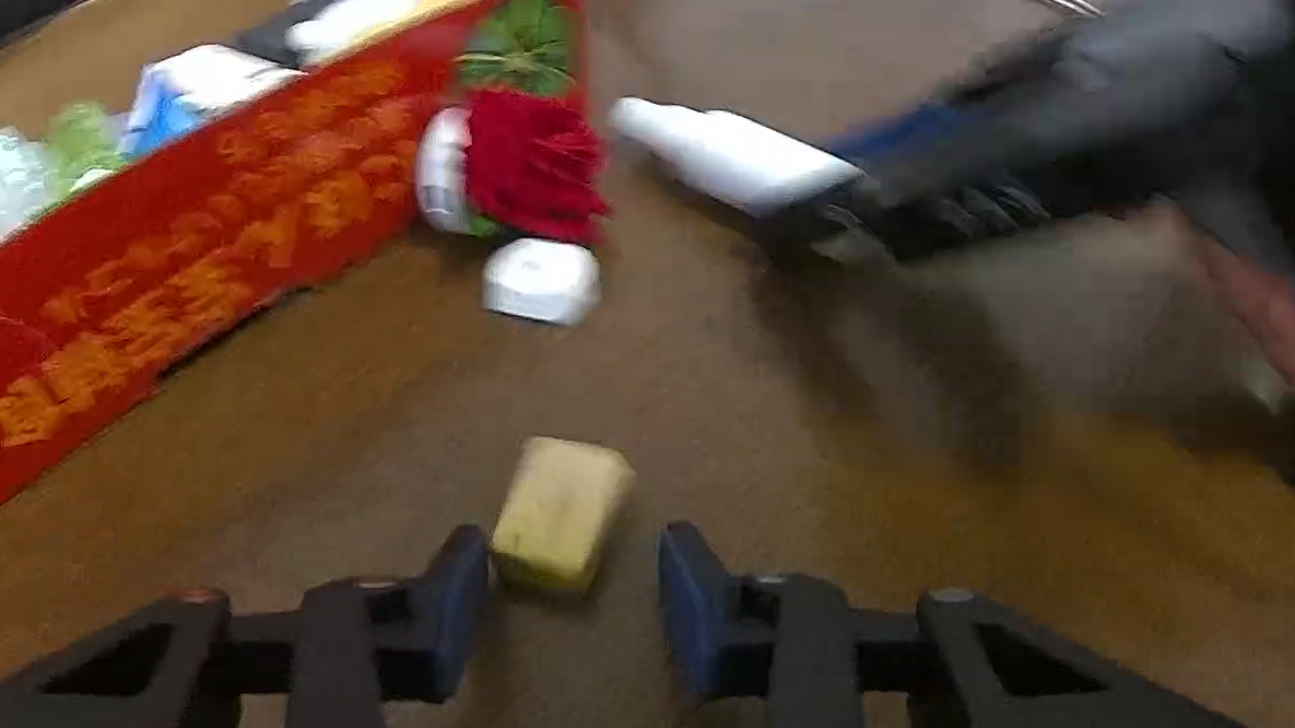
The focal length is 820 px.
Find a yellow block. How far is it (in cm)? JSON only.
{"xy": [562, 513], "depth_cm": 16.3}
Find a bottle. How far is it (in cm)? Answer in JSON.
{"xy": [727, 150], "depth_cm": 24.5}
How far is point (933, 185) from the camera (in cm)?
15.8
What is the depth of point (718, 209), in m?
0.26
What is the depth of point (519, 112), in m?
0.23
